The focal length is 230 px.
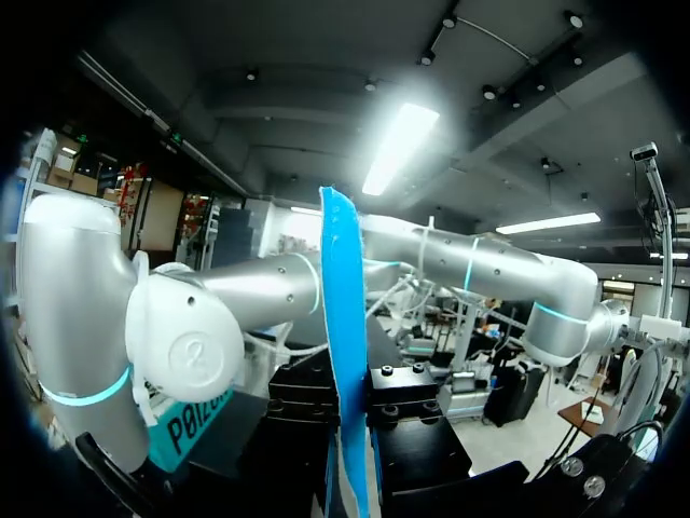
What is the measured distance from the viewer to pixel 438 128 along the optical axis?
200.5cm

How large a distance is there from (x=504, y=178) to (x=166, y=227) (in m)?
5.154

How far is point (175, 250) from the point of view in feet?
10.211

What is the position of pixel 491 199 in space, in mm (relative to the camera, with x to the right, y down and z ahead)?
(2288, -1088, 3124)

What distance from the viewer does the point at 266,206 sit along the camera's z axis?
4.619 meters

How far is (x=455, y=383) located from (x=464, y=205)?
3214 mm

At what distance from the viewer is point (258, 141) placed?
3.032m

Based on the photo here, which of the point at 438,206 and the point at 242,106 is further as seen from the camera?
the point at 438,206

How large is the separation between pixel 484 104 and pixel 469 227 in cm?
333.5

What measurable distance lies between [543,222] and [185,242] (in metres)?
6.033

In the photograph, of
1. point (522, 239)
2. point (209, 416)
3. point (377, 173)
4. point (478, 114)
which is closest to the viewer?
point (209, 416)

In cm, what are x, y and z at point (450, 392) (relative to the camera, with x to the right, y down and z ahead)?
(80.0, 102.8, 152.1)

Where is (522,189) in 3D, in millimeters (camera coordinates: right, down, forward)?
(2432, -1083, 2441)

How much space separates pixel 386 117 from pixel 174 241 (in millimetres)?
3797

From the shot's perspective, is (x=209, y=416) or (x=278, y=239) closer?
(x=209, y=416)

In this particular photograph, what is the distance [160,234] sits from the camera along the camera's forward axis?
277.1 cm

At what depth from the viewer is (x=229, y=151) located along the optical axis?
9.680 ft

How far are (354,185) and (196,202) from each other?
292.9cm

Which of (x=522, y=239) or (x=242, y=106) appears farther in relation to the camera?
(x=522, y=239)

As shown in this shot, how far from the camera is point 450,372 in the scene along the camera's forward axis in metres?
1.710

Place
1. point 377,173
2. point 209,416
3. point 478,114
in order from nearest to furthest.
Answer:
1. point 209,416
2. point 478,114
3. point 377,173

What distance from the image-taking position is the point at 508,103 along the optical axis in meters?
1.205

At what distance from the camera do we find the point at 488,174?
2469mm
